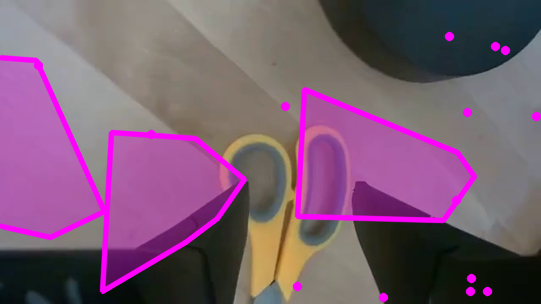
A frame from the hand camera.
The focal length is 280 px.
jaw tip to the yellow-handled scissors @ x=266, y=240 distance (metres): 0.05
